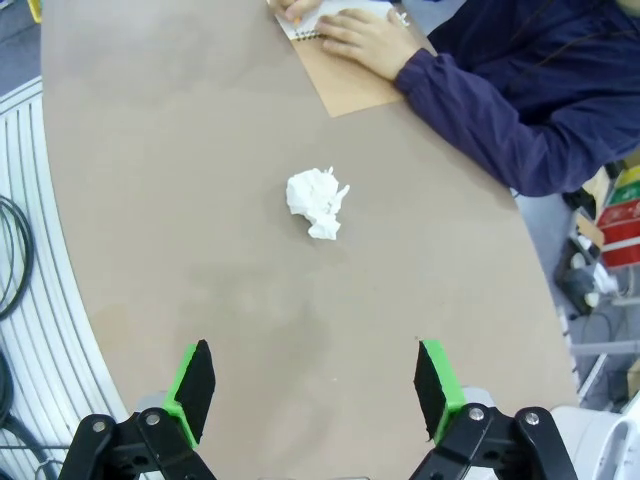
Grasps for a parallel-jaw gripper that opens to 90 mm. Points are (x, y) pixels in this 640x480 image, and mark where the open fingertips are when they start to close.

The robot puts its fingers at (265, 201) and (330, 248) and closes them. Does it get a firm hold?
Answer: No

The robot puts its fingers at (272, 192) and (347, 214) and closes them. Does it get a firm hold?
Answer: Yes

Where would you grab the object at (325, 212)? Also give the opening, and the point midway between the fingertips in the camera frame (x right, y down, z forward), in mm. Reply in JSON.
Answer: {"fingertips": [[281, 181], [344, 227]], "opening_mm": 90, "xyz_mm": [-8, -52, 416]}

